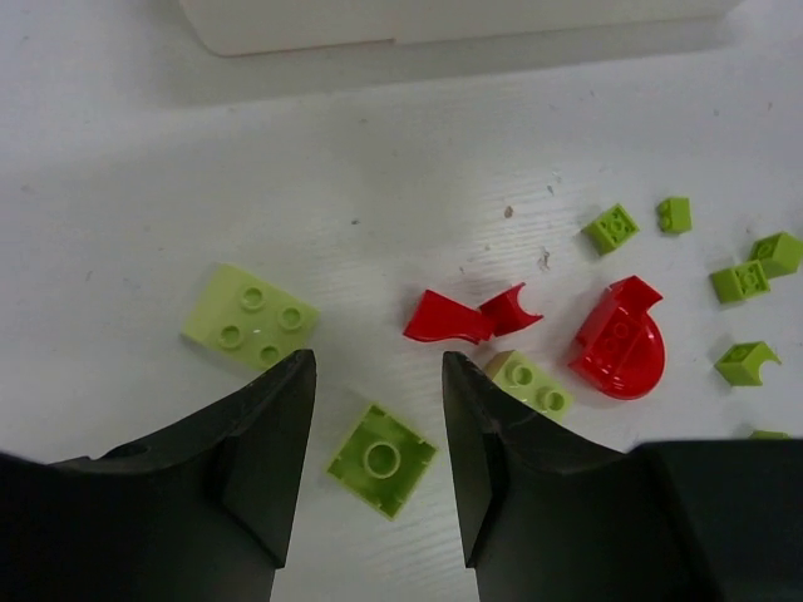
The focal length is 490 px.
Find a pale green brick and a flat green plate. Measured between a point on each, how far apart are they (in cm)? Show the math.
Pale green brick: at (530, 381), depth ~ 19.1 cm
Flat green plate: at (249, 316), depth ~ 18.2 cm
Gap in the image plane ~ 11.0 cm
Depth gap = 19.1 - 18.2 = 0.9 cm
Distance = sqrt(gap in the image plane**2 + depth gap**2) = sqrt(11.0**2 + 0.9**2) = 11.0 cm
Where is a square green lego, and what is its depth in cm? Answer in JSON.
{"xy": [383, 458], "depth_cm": 18.0}
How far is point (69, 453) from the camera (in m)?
0.184
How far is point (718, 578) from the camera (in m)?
0.029
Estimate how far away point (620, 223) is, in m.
0.219
